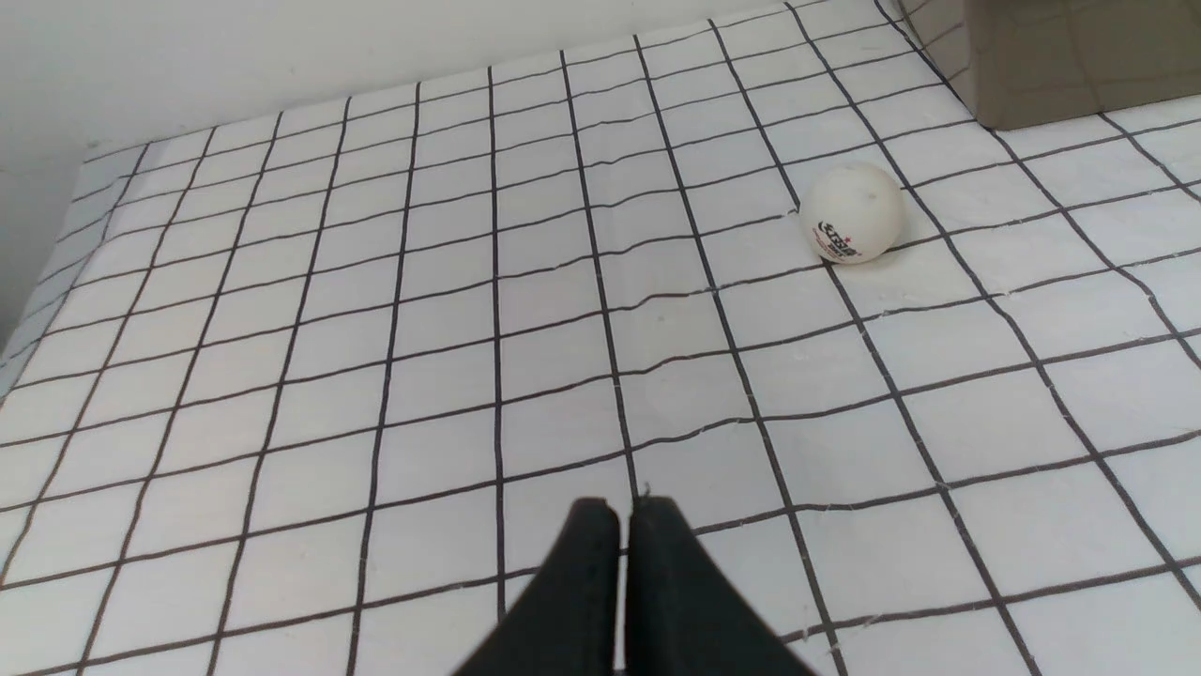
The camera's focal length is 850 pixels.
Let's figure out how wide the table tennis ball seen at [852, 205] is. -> 3.8 cm
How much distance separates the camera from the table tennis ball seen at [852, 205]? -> 32.0 cm
